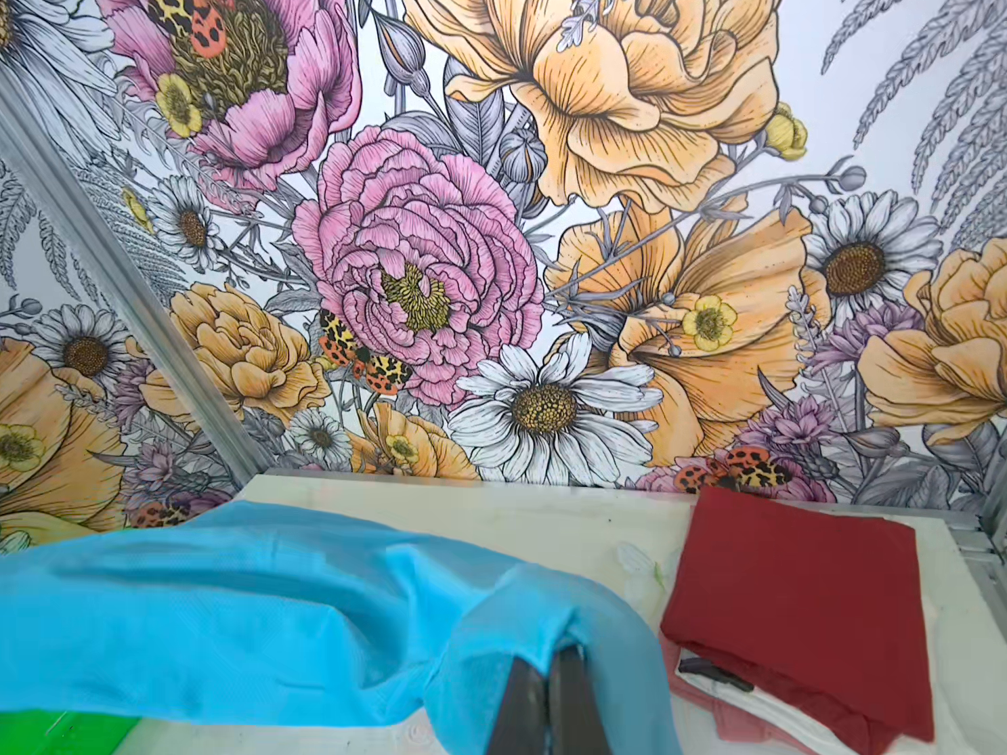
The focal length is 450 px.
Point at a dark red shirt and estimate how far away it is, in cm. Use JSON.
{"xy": [804, 600], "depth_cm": 45.4}
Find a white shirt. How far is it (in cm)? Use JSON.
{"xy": [775, 712], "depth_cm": 41.3}
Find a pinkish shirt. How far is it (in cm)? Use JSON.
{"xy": [726, 727], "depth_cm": 42.6}
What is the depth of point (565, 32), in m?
0.412
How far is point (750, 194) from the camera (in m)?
0.445
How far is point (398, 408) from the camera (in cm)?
74.5
